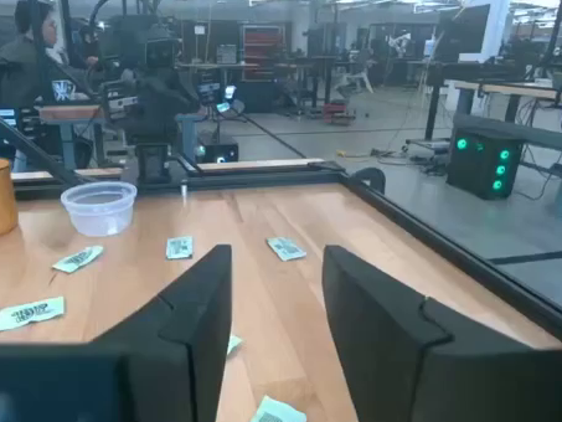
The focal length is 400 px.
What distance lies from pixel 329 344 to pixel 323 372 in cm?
3.7

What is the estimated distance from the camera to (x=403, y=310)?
7.1cm

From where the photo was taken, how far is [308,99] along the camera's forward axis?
16.683 feet

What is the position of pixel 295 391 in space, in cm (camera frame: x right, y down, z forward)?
(1.1, 13.8, 31.2)

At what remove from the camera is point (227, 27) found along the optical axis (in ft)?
15.110

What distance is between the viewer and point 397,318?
67 millimetres

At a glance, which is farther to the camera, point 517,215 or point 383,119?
point 383,119

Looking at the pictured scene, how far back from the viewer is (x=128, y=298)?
1.347ft

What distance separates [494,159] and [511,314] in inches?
128.27

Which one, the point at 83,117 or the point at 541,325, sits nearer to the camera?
the point at 541,325

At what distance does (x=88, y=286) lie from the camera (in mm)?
426

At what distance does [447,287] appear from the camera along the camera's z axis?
468 mm

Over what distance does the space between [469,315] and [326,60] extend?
16.219 feet

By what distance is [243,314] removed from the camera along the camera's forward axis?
1.303 feet

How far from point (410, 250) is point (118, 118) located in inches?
17.04

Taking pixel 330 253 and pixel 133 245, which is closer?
pixel 330 253

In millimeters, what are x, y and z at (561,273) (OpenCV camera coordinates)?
(1470, 330, 2289)
